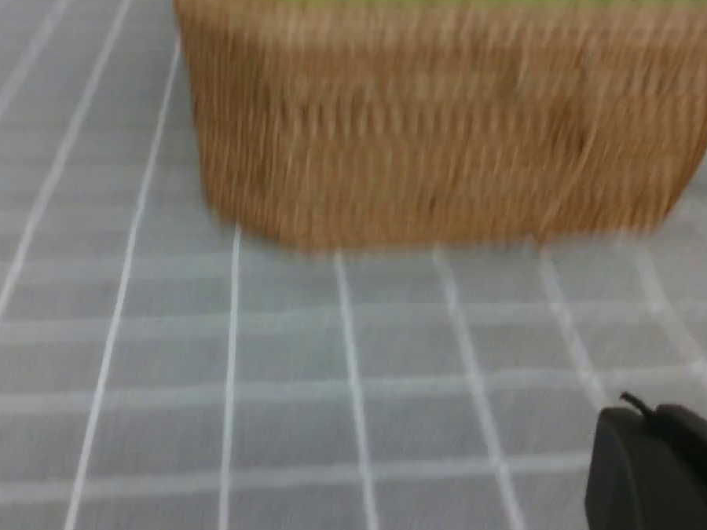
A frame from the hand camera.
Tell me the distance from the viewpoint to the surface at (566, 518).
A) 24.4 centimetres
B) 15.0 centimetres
A) 24.4 centimetres
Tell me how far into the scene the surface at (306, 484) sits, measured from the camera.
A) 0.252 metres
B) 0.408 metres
A) 0.252 metres
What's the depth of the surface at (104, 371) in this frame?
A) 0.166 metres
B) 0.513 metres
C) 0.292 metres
C) 0.292 metres
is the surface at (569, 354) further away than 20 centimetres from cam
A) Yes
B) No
A) Yes
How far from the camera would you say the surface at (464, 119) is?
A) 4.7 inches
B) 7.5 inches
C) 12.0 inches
C) 12.0 inches
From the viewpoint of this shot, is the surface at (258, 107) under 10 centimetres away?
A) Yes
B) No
B) No
